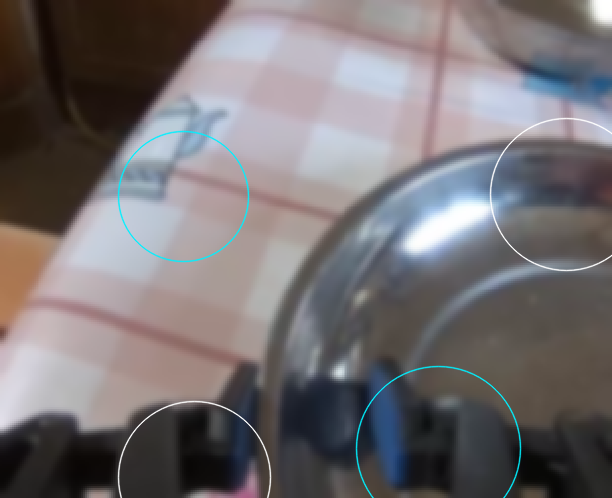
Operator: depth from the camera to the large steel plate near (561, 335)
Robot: ~18.3 cm
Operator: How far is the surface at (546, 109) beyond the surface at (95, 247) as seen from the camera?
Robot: ~7.4 cm
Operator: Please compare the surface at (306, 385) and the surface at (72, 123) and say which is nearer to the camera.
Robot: The surface at (306, 385)
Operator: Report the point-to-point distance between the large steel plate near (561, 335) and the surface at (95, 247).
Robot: ~16.3 cm
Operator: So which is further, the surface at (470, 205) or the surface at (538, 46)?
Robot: The surface at (538, 46)
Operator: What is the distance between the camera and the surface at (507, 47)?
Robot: ~28.7 cm
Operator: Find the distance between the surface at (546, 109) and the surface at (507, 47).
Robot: ~3.9 cm
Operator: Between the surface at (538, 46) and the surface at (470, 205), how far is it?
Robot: ~12.7 cm
